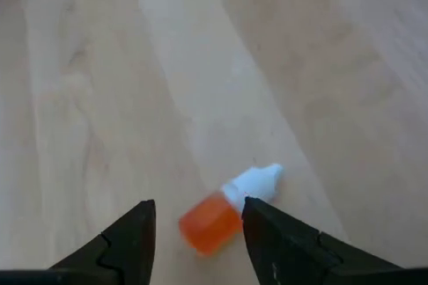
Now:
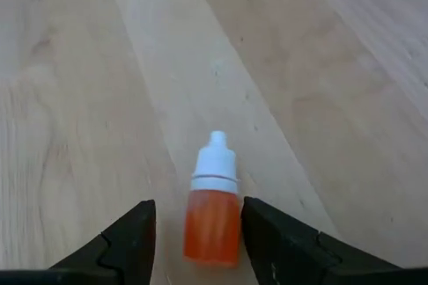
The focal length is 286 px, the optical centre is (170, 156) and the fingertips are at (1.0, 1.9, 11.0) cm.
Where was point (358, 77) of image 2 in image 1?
[369, 84]
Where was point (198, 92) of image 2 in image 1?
[218, 99]
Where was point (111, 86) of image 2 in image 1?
[140, 94]
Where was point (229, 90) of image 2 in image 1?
[246, 96]
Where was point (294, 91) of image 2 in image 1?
[307, 97]
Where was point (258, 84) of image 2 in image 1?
[273, 91]
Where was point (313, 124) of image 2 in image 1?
[324, 129]
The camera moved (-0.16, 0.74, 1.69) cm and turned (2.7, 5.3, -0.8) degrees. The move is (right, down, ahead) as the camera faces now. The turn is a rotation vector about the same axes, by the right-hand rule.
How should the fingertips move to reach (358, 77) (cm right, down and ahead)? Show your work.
In image 1: (369, 84)
Lens distortion: small
Corrected for the turn = (369, 84) rotated by (-2.7, -5.3, 0.8) degrees = (331, 104)
Parallax in x = 331 - 358 = -27 px
Pixels from centre = 331 - 170 = 161 px
Depth = (focal length × move right - pixels from centre × move ahead) / parallax = (286 × (-0.16) - 161 × 1.69) / (-27) = (-45.76 - 272.09) / (-27) = -317.85 / (-27) = 11.8 cm
Right of the camera = (x - centre x) × depth / focal length = (358 - 170) × 11.8 / 286 = 7.8 cm
Down from the camera = (y - centre y) × depth / focal length = (77 - 156) × 11.8 / 286 = -3.3 cm
Offset = (right, down, depth) - fingertips = (7.8, -3.3, 11.8) - (1.0, 1.9, 11.0) = (6.8, -5.2, 0.8) cm
If I closed now, would that point be between the fingertips? no
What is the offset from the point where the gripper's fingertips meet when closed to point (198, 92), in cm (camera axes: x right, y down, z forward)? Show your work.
In image 1: (218, 99)
Lens distortion: small
Corrected for the turn = (218, 99) rotated by (-2.7, -5.3, 0.8) degrees = (192, 114)
Parallax in y = 114 - 92 = 22 px
Pixels from centre = 114 - 156 = -42 px
Depth = (focal length × move down - pixels from centre × move ahead) / parallax = (286 × 0.74 - (-42) × 1.69) / 22 = (211.64 - (-70.98)) / 22 = 282.62 / 22 = 12.8 cm
Right of the camera = (x - centre x) × depth / focal length = (198 - 170) × 12.8 / 286 = 1.3 cm
Down from the camera = (y - centre y) × depth / focal length = (92 - 156) × 12.8 / 286 = -2.9 cm
Offset = (right, down, depth) - fingertips = (1.3, -2.9, 12.8) - (1.0, 1.9, 11.0) = (0.3, -4.8, 1.8) cm
If I closed now, would that point be between the fingertips? no
